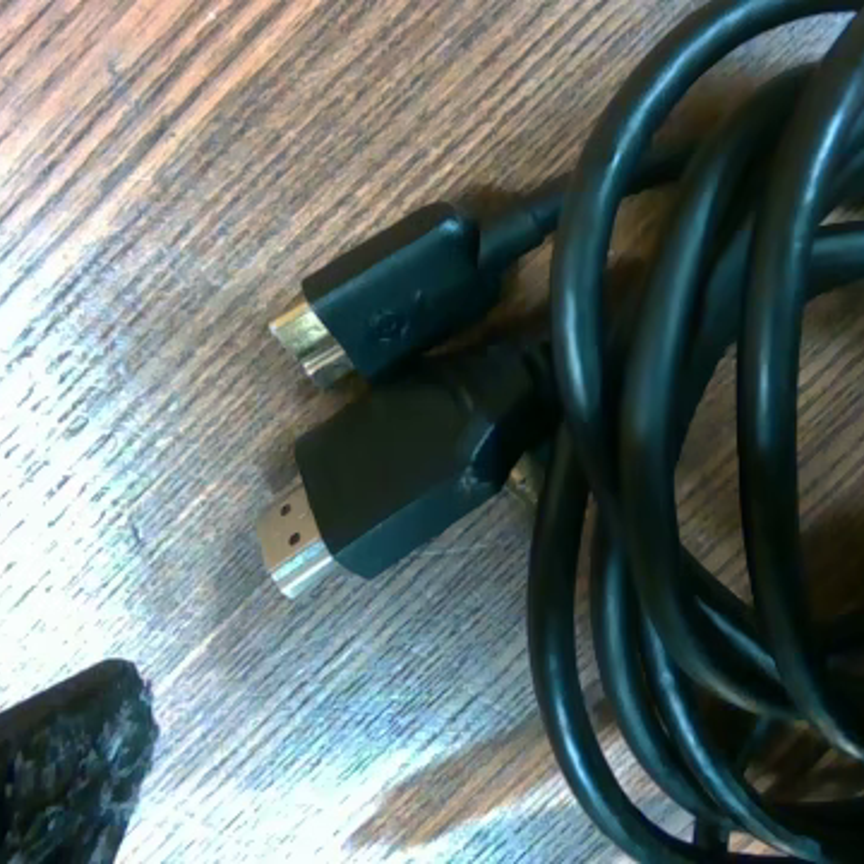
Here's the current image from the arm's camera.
depth at the plug located at 406,459 ... 10 centimetres.
the plug located at 406,459 L/R ... Left.
